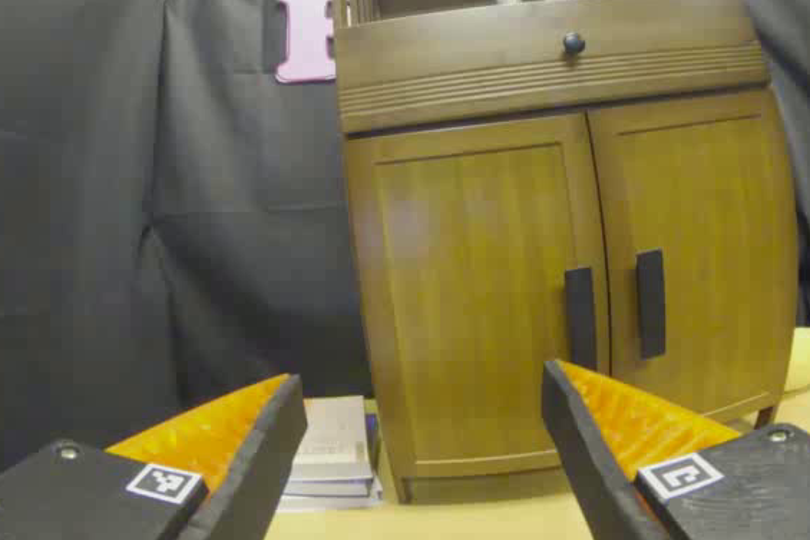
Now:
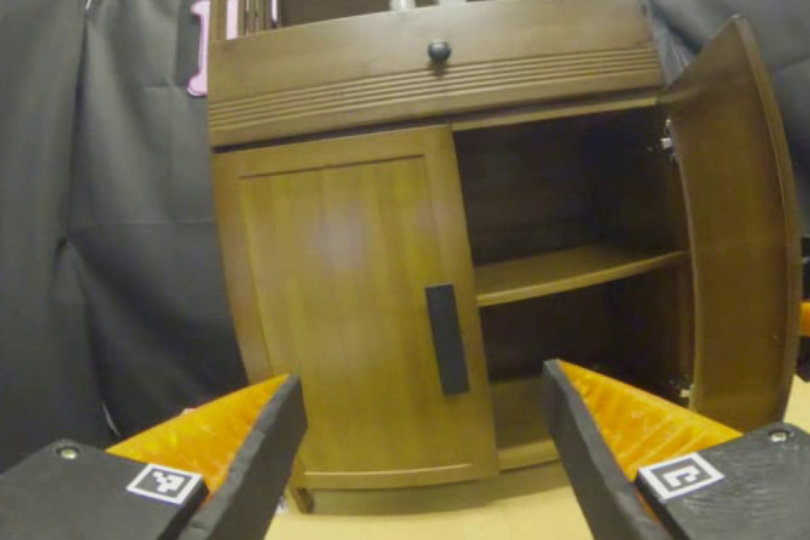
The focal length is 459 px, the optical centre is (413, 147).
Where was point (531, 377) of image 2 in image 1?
hidden
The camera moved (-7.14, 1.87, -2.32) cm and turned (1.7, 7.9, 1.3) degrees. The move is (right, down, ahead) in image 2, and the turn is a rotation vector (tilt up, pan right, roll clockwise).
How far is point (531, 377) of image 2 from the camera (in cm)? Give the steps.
Match in image 1: hidden, so can't triangulate
Depth: about 81.2 cm
